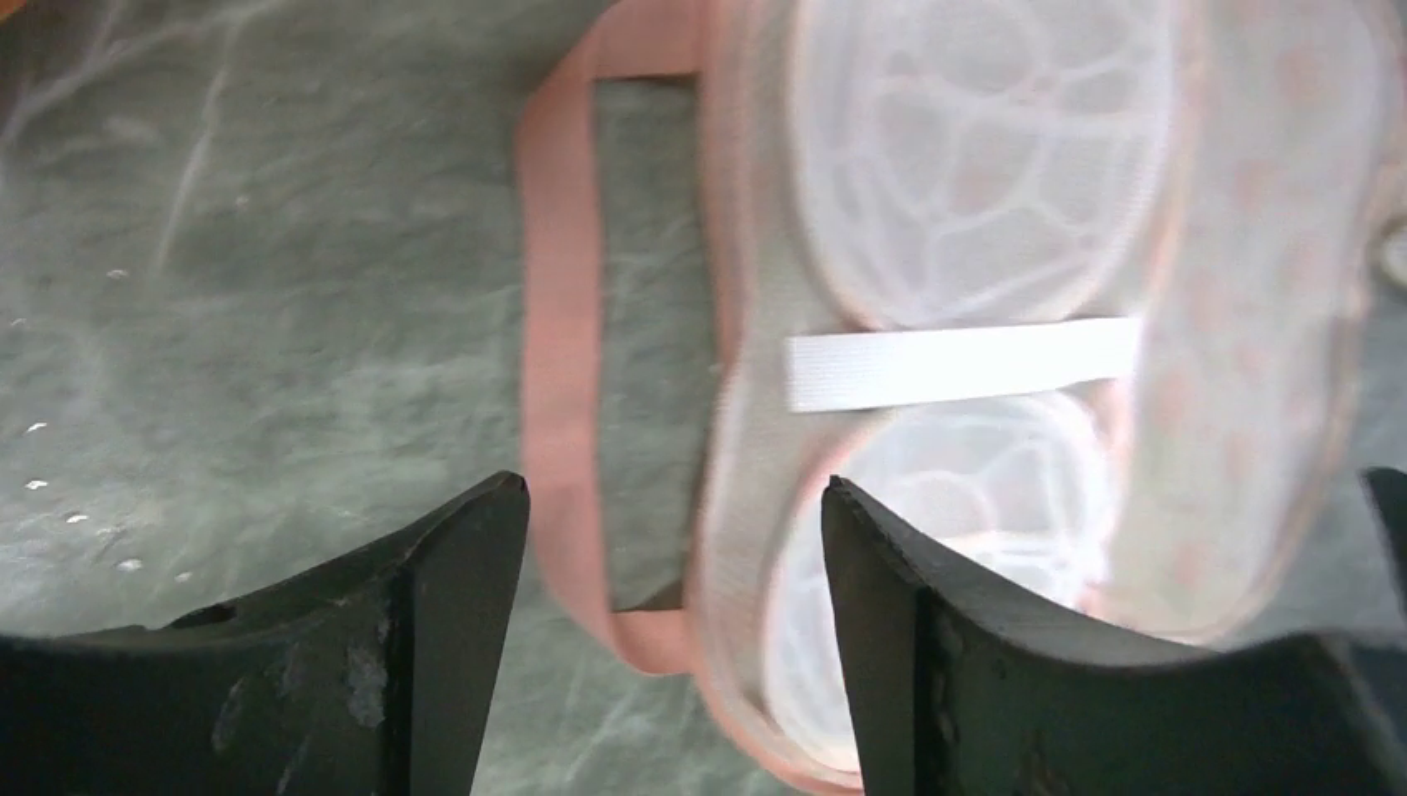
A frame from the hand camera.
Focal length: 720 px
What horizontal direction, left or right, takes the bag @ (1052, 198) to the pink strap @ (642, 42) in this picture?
left
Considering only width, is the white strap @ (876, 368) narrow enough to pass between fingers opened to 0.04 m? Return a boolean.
true
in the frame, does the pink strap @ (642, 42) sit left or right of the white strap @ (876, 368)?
left
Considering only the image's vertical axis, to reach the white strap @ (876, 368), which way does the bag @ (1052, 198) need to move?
down
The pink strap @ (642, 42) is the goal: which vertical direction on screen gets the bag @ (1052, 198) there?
up
